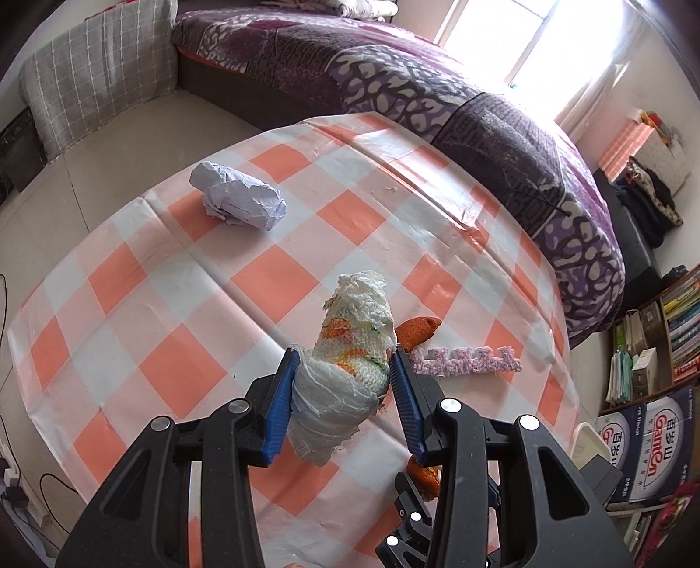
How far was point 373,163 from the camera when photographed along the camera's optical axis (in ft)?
1.05

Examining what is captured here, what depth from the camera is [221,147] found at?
0.65 m

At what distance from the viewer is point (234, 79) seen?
0.58 metres

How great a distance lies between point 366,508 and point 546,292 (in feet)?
1.26

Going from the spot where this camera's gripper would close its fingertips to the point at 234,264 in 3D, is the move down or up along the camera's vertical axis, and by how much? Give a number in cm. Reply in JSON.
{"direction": "up", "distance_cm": 5.7}

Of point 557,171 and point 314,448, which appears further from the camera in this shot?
point 557,171

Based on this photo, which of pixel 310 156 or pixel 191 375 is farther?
pixel 310 156

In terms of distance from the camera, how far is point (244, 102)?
2.110 feet

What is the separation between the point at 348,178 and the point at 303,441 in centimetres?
28.3

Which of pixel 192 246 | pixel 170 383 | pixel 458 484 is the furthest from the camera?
pixel 192 246

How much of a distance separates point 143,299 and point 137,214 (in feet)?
0.33

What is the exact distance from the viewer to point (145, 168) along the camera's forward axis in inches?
21.66

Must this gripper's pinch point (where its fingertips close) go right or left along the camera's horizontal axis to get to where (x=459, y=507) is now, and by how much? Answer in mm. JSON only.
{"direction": "right", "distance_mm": 25}

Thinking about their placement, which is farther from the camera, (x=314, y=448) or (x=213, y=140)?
(x=213, y=140)

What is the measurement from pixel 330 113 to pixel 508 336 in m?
0.56

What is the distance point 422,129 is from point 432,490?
54.3 cm

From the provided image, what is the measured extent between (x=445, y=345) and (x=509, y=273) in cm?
15.4

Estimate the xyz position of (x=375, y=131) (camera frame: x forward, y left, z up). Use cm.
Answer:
(37.6, -4.8, 25.3)

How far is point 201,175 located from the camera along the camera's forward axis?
0.19 m

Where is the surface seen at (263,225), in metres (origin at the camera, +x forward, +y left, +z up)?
(0.228, 0.072, 0.057)

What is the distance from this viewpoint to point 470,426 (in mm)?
64

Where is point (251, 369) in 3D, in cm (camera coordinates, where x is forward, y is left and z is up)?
(18.9, 7.0, -6.1)

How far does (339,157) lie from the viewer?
31.5 centimetres

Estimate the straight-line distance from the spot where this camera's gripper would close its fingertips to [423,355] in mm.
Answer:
126

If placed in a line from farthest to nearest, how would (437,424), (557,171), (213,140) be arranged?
(213,140) > (557,171) > (437,424)

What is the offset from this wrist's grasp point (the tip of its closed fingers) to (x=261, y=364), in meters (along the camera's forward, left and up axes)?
(0.063, 0.063, -0.023)

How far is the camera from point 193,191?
24.1cm
